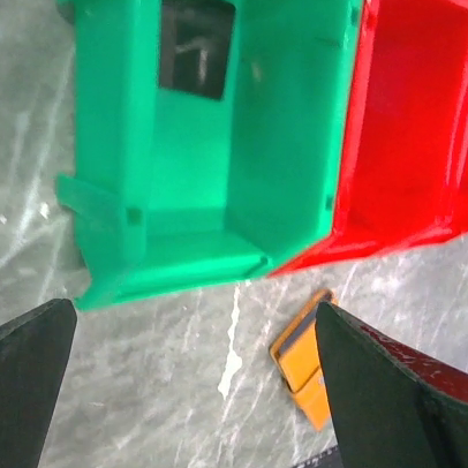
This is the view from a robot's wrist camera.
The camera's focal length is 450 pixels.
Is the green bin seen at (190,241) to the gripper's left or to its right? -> left
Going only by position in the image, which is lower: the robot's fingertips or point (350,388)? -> point (350,388)
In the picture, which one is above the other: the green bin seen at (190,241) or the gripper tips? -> the green bin seen at (190,241)
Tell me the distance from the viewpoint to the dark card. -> ~9.7 inches
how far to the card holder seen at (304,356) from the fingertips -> ~9.0 inches
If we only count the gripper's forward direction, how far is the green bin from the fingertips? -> ~3.7 inches
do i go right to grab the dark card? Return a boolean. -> false
